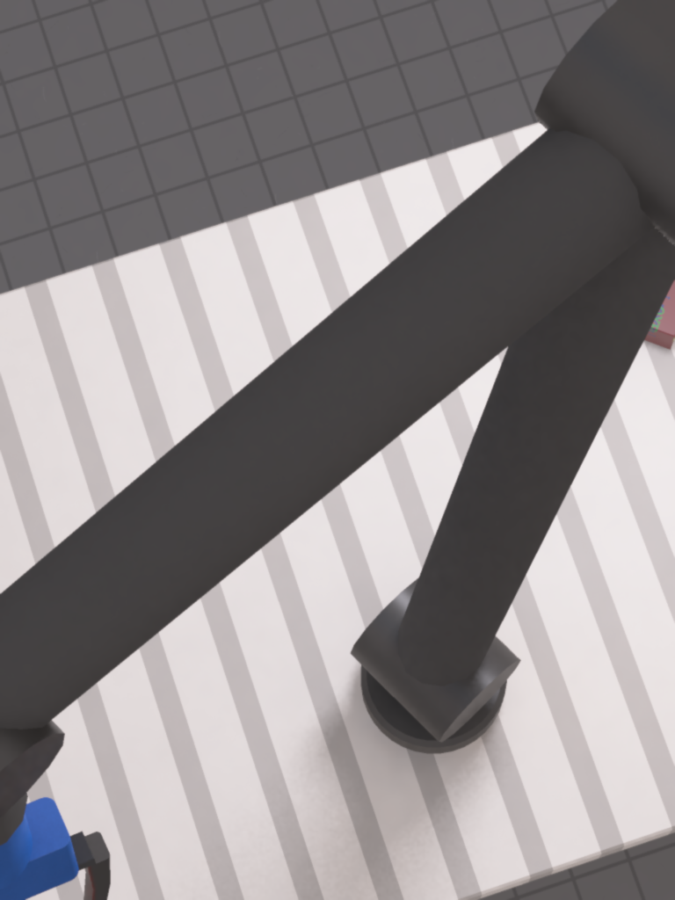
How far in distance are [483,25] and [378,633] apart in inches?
49.89

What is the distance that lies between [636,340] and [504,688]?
0.604 m

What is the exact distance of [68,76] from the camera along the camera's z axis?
2.743 meters

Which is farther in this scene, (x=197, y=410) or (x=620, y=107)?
(x=197, y=410)

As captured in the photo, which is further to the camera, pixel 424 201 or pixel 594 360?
pixel 424 201

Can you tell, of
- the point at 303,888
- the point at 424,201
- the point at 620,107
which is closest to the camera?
the point at 620,107

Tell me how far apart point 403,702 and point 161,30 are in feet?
4.246

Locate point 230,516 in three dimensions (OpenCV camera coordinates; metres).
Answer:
(-0.044, 0.028, 1.055)

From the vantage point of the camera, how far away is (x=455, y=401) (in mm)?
1801

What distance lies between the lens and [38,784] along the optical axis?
5.688 ft

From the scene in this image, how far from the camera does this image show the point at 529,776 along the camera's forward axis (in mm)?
1729

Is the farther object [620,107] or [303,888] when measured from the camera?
[303,888]

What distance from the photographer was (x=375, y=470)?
178.8 centimetres

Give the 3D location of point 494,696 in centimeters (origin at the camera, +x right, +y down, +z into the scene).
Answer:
(10.5, 16.6, 170.8)

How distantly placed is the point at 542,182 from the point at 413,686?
0.681 m

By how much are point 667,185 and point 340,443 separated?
0.172 metres

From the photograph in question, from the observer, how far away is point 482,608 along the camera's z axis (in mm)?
1476

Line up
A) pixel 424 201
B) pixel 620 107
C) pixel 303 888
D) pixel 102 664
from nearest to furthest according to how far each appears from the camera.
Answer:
pixel 620 107
pixel 102 664
pixel 303 888
pixel 424 201

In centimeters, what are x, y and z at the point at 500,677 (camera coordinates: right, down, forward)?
(10.5, 14.6, 163.5)

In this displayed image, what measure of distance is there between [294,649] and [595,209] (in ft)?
2.650

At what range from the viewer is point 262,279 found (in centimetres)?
182.8

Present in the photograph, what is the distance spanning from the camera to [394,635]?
1.626 metres

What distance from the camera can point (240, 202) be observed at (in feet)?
8.860
